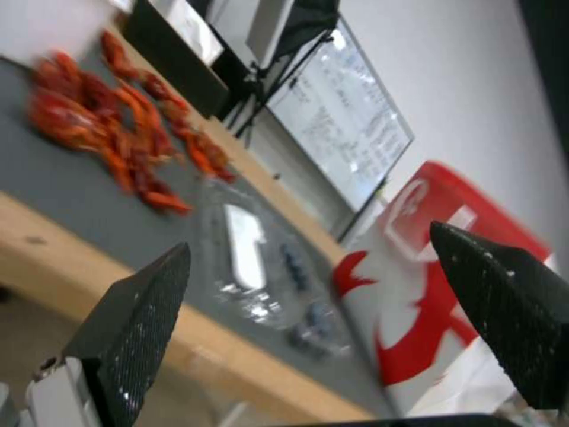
Input: What is the depth value of the spot at pixel (367,98)?
A: 12062 mm
B: 2847 mm
C: 1383 mm
D: 5860 mm
Output: B: 2847 mm
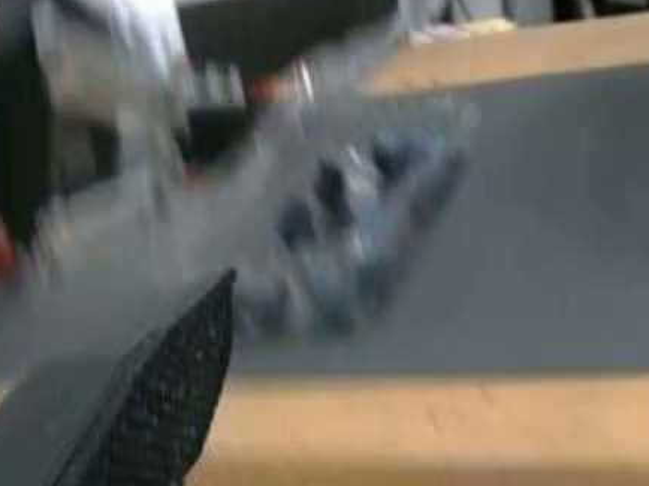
Input: What is the depth value of the spot at pixel (404,417)?
A: 79 mm
B: 138 mm
C: 239 mm
D: 416 mm
Output: C: 239 mm
